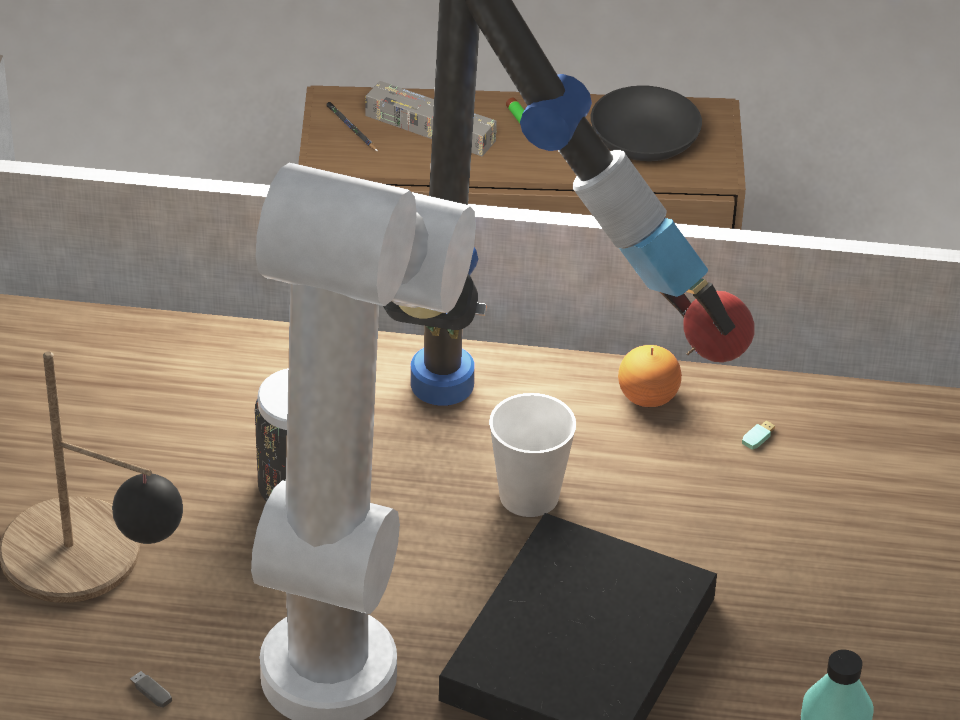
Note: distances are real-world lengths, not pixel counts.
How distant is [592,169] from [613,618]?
435 millimetres

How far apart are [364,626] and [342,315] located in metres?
0.384

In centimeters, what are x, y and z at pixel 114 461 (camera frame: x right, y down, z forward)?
(-34.5, 9.6, 266.4)

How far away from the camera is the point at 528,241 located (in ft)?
10.119

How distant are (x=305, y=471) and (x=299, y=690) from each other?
26.5 cm

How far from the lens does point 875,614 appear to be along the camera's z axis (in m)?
2.800

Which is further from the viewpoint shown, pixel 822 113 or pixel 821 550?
pixel 822 113

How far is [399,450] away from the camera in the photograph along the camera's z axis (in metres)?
2.956

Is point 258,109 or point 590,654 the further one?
point 258,109

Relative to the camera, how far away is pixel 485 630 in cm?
272.2

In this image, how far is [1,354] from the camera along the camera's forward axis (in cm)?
305.2

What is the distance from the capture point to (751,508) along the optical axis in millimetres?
2905

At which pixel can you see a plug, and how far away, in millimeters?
(758, 435), 2974 millimeters

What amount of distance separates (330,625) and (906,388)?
0.767 m

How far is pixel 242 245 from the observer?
10.297 feet

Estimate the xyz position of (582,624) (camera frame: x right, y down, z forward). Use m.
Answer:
(0.099, 0.256, 2.730)

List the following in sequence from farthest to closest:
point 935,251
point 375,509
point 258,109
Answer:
point 258,109 > point 935,251 > point 375,509

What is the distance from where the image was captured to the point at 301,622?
2.625m
